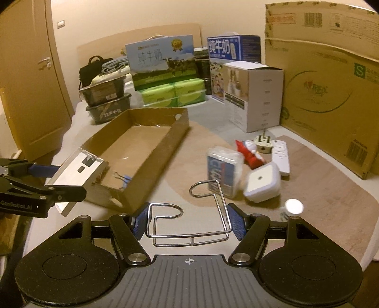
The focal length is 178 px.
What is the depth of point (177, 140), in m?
0.451
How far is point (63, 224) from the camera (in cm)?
27.8
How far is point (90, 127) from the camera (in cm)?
66.0
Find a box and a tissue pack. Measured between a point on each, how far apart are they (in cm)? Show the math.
Box: at (142, 147), depth ≈ 46.9 cm
Tissue pack: at (224, 170), depth ≈ 27.2 cm
Difference across the image ≈ 19.0 cm
Depth difference = 46.9 - 27.2 = 19.7 cm
Straight-line distance = √(difference across the image² + depth difference²) = √(19.0² + 19.7²) = 27.4 cm
